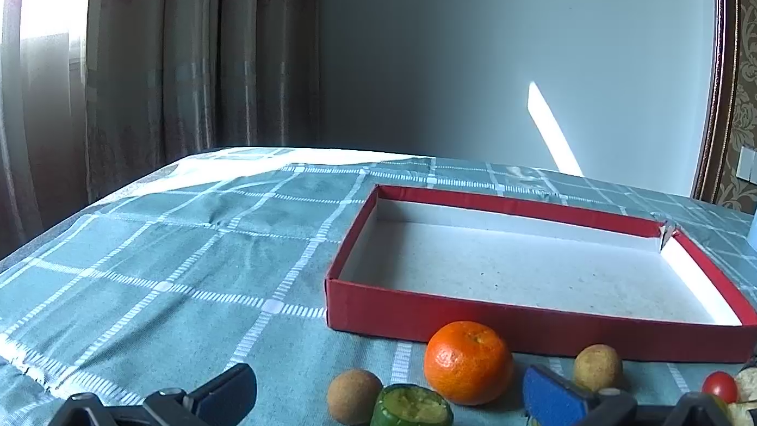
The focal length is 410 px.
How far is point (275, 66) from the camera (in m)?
1.058
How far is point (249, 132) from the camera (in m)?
0.958
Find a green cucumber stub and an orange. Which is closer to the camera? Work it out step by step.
Green cucumber stub: at (412, 419), depth: about 14.3 cm
Orange: at (466, 360), depth: about 17.7 cm
Comparison: 14.3 < 17.7
Answer: green cucumber stub
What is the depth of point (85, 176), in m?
0.593
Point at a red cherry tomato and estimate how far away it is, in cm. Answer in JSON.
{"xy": [720, 384], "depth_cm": 16.7}
